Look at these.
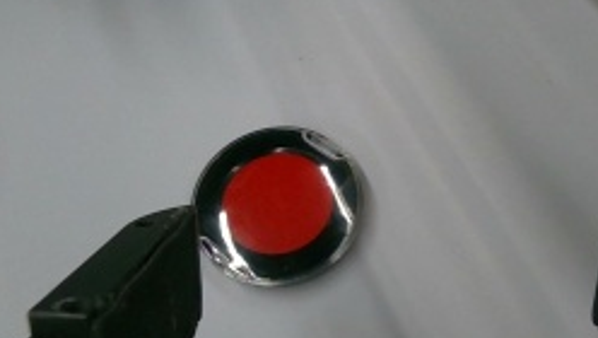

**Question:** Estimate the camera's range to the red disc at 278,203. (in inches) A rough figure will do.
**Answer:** 8

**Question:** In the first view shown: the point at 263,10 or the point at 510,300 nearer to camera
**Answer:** point at 510,300

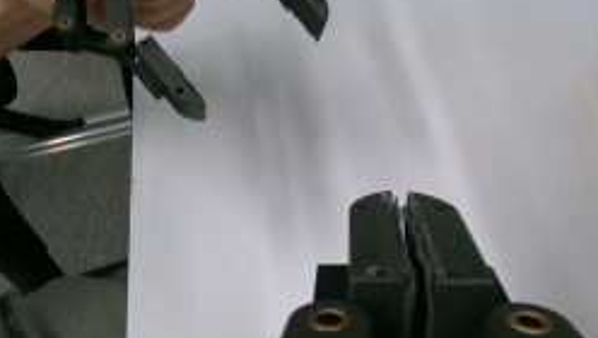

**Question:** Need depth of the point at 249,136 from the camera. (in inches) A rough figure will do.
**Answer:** 15

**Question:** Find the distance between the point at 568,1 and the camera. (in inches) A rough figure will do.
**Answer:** 16

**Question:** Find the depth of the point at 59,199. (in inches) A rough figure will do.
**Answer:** 46

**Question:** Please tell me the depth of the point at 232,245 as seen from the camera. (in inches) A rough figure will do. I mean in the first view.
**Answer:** 7

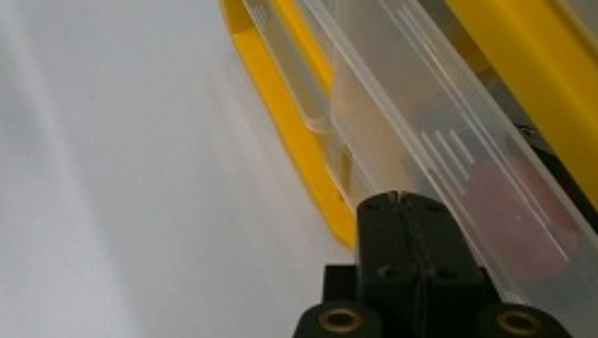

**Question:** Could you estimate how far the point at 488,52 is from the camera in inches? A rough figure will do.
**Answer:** 3

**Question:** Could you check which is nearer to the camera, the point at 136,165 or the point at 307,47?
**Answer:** point at 307,47

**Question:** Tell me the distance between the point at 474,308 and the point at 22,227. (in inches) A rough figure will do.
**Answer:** 11

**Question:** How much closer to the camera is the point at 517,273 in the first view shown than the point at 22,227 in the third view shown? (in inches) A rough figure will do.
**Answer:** 5

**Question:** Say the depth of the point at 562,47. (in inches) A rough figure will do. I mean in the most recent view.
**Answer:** 3

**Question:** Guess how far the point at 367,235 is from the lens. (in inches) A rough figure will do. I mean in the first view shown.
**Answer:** 7

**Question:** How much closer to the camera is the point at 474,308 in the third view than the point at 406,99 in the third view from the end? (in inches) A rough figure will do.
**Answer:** 5

